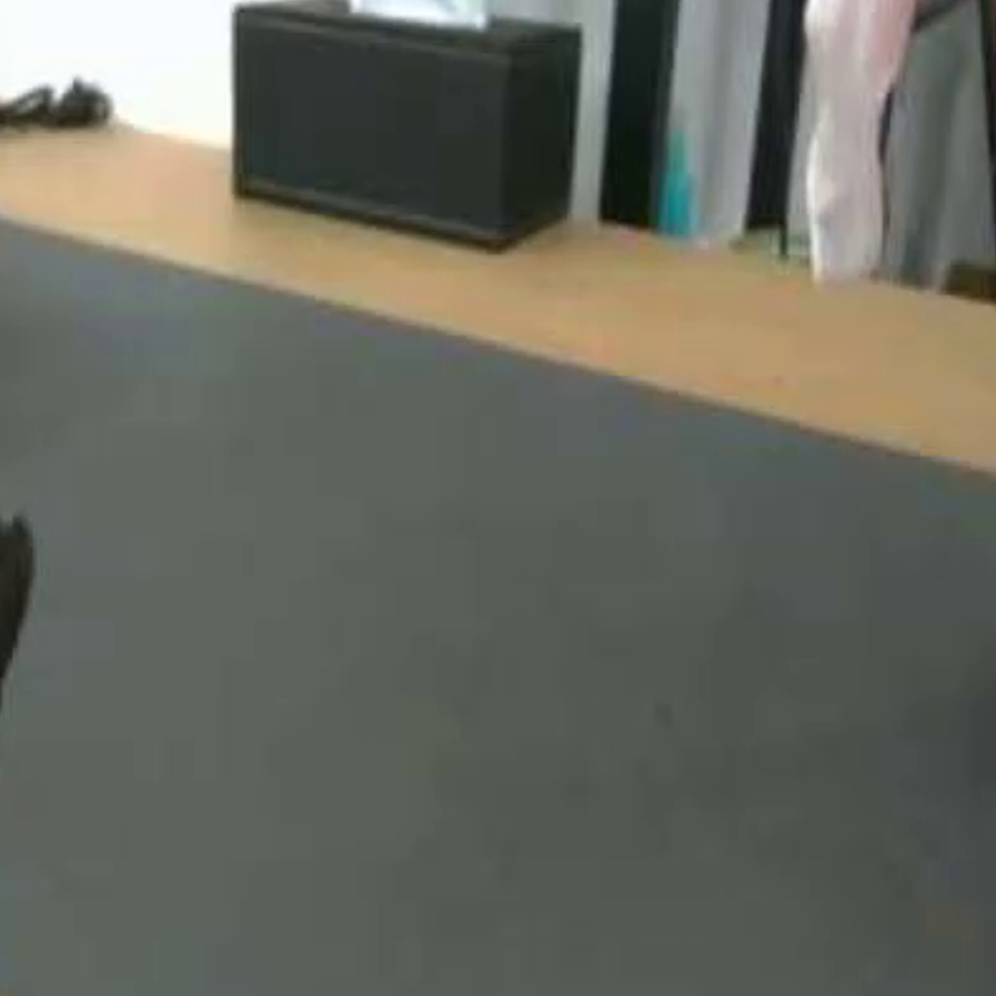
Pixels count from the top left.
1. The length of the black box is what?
Approx. 223 millimetres
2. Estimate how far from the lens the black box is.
Approx. 757 millimetres
